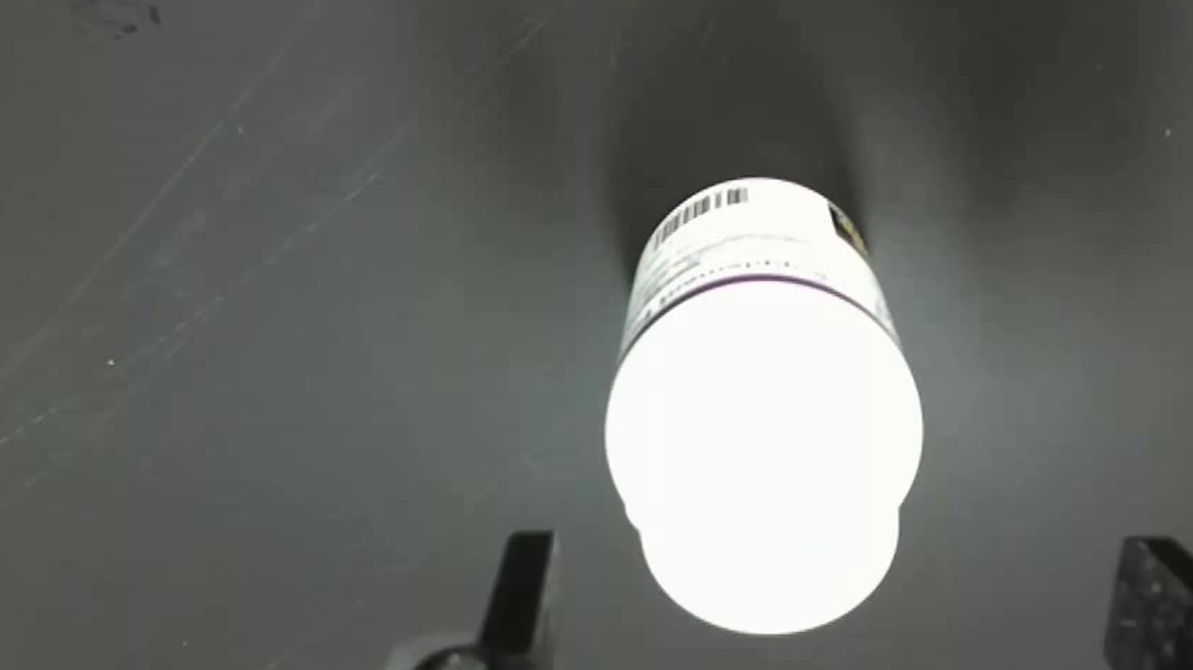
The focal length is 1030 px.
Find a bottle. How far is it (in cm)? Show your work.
Pixel: (762, 405)
Endpoints: (608, 464), (903, 356)
Size in the image = √((903 − 608)² + (464 − 356)²) = 314 px
Physical size ≈ 5.2 cm
Depth = focal length × physical size / size in the image = 1030 × 5.2 / 314 = 17.1 cm
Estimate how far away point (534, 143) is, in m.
0.227
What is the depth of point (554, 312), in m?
0.248
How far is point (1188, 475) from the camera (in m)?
0.262
